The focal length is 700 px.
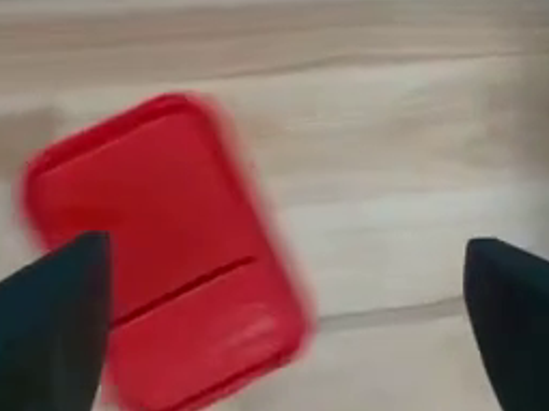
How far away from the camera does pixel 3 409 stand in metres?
0.068

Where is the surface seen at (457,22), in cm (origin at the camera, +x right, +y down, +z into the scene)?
(6.2, -6.2, 23.6)

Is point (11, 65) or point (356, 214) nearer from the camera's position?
point (11, 65)

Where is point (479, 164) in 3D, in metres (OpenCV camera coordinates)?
(0.070, -0.014, 0.243)

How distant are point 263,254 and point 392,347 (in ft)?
0.358

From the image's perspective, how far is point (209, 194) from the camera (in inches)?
5.83

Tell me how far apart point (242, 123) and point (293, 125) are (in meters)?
0.017

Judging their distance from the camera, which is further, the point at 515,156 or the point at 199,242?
the point at 515,156

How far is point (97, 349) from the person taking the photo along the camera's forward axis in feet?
0.326

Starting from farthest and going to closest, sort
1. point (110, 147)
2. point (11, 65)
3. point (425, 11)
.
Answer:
point (425, 11) → point (11, 65) → point (110, 147)

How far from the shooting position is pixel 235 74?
22.6 cm

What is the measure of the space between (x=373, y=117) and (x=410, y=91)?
15mm

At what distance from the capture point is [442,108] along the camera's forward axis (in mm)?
239

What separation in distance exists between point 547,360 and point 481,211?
0.531 feet

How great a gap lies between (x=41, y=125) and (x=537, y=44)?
0.169m

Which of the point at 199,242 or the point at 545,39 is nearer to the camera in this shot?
the point at 199,242

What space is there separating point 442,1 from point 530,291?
6.53 inches

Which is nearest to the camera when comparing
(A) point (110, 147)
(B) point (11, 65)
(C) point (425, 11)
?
(A) point (110, 147)

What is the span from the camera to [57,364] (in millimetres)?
82

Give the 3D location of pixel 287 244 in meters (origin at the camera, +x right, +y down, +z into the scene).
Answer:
(0.004, 0.012, 0.235)

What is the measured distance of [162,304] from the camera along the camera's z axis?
0.149 m

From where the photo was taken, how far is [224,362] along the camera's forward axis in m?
0.153

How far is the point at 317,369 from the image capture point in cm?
24.2
